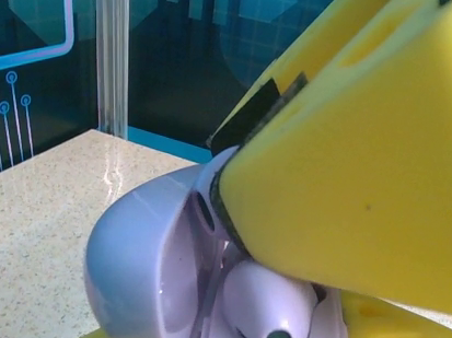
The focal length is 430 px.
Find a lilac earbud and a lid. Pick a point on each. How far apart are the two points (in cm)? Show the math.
Lilac earbud: at (267, 305), depth ≈ 5.9 cm
Lid: at (153, 258), depth ≈ 6.0 cm
Offset across the image ≈ 1.7 cm
Depth offset = 6.0 - 5.9 = 0.1 cm
Total distance = √(offset across the image² + depth offset²) = √(1.7² + 0.1²) = 1.7 cm
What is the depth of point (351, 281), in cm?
5.1
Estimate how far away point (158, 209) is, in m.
0.066
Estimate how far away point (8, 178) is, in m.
0.584
